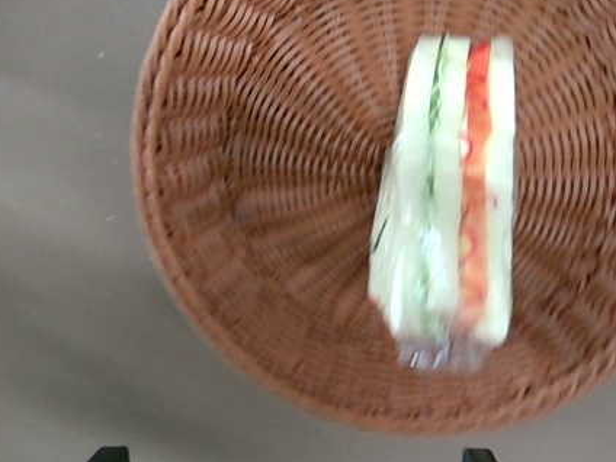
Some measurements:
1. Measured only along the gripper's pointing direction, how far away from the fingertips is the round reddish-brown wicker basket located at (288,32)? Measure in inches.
Around 6.5 in to go.
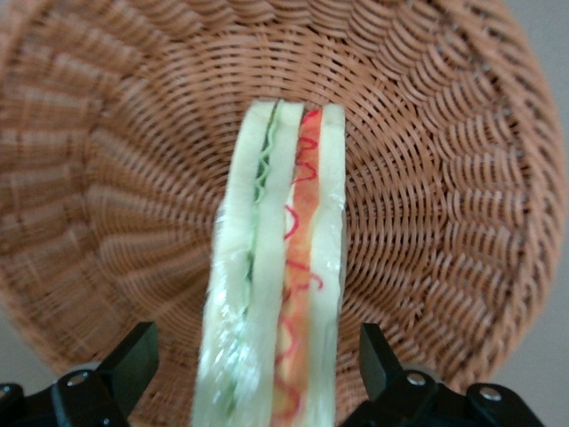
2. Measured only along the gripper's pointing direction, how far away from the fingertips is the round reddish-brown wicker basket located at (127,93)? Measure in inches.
Around 1.9 in to go.
